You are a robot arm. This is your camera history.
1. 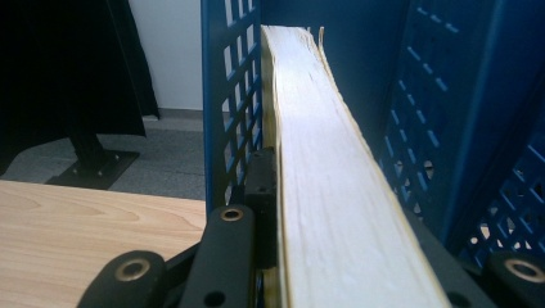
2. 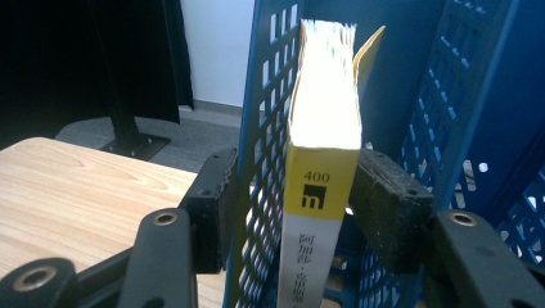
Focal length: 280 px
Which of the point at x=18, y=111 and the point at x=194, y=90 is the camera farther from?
point at x=194, y=90
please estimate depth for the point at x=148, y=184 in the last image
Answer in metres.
0.380
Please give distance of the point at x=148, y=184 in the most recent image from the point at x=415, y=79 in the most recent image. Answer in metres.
0.341
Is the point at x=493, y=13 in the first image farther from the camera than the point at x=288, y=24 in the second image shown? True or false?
false
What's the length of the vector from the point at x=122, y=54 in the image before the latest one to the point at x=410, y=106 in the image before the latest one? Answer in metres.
1.266
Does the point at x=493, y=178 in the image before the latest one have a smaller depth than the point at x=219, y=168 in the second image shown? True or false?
false
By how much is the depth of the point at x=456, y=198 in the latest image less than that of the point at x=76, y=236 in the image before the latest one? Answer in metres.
0.106
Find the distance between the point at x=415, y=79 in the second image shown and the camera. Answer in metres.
0.183
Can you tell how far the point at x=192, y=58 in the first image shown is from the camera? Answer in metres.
1.653
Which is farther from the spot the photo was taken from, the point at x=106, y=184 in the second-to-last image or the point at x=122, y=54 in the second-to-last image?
point at x=106, y=184 in the second-to-last image
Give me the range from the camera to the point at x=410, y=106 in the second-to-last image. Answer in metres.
0.134
